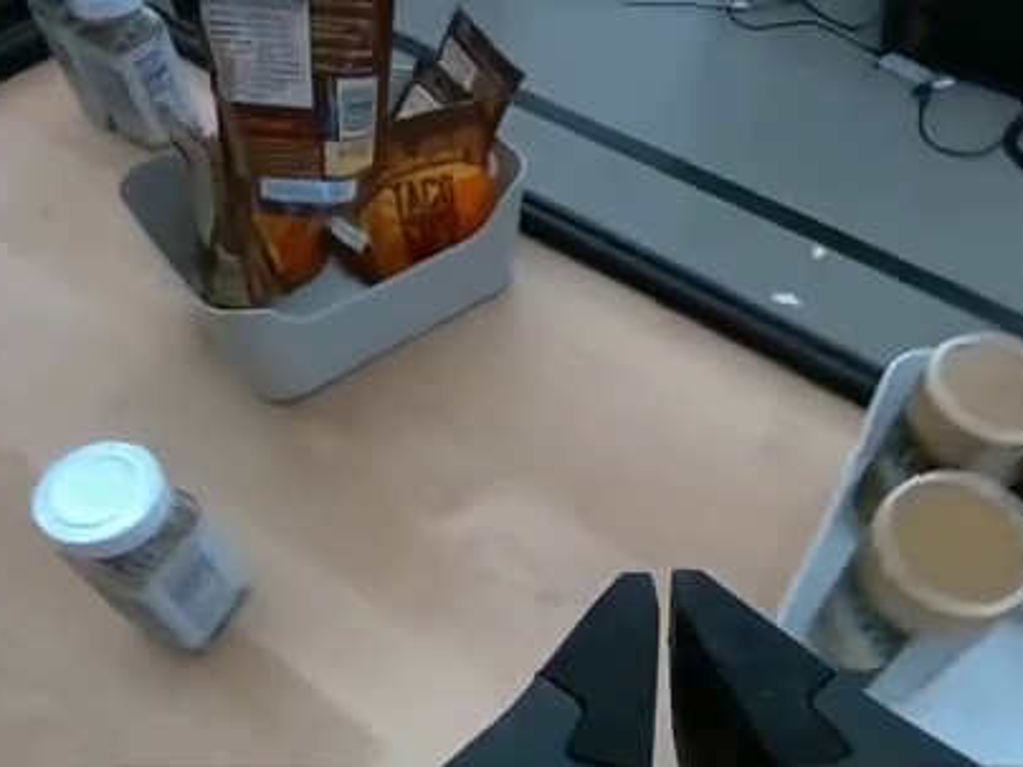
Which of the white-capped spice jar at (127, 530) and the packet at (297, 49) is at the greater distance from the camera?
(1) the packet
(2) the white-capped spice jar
(1)
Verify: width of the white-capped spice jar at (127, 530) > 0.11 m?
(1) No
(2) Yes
(1)
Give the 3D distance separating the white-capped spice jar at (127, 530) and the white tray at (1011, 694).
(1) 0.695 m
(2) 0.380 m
(2)
